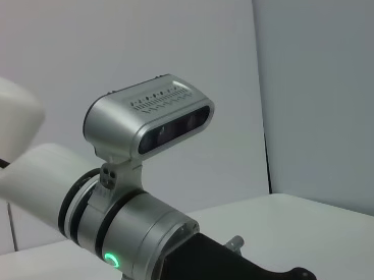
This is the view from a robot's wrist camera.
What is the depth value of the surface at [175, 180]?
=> about 93.4 cm
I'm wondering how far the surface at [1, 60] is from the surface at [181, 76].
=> about 25.0 cm
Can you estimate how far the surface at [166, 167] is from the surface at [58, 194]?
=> about 49.6 cm
